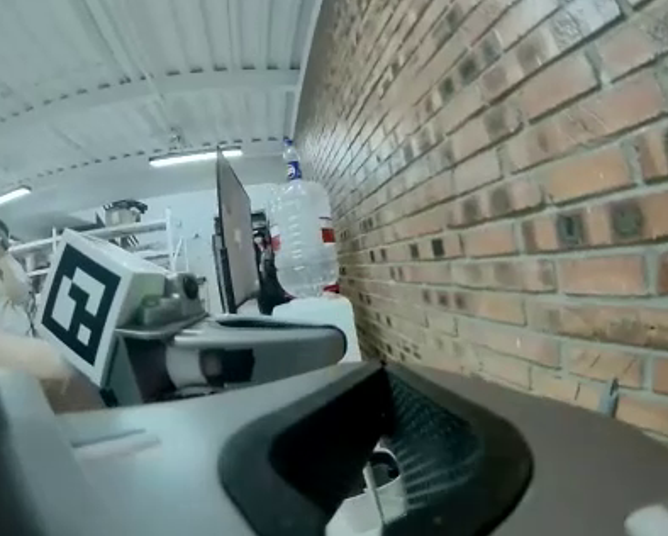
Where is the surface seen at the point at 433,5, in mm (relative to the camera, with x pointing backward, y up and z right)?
(-336, 528, 175)

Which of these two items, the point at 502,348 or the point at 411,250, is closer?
the point at 502,348

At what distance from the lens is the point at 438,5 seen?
1.064ft

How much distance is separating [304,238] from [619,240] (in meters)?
0.86

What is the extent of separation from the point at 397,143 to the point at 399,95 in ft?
0.40

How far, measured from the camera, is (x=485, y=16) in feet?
0.79

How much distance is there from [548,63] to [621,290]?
297 millimetres

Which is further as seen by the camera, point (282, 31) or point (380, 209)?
point (282, 31)

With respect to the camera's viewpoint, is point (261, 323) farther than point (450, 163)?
No

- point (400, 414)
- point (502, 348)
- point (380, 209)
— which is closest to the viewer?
point (400, 414)

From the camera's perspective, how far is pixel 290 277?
97.0 cm

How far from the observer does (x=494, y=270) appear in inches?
14.87

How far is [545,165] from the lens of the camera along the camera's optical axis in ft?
0.80

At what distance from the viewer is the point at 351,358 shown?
91.3 cm

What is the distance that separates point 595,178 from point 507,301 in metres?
0.23

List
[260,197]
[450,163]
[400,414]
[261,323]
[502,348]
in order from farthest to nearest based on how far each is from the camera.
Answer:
[260,197] → [450,163] → [502,348] → [261,323] → [400,414]

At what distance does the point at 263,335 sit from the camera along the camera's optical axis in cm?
14.4

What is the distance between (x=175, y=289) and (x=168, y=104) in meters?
3.18

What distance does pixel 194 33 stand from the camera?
4.840ft

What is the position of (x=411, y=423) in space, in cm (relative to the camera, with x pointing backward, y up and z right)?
(-8.9, -6.0, 2.7)

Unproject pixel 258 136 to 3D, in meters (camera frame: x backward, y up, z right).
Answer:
(-3.429, 1.855, -1.142)

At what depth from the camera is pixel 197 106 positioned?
2.46 metres

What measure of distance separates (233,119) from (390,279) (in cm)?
315.2
